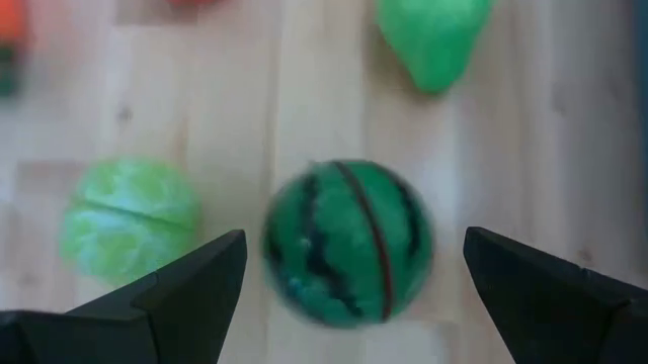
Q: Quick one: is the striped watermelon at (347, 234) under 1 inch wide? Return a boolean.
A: false
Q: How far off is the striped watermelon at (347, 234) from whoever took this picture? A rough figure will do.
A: 10 centimetres
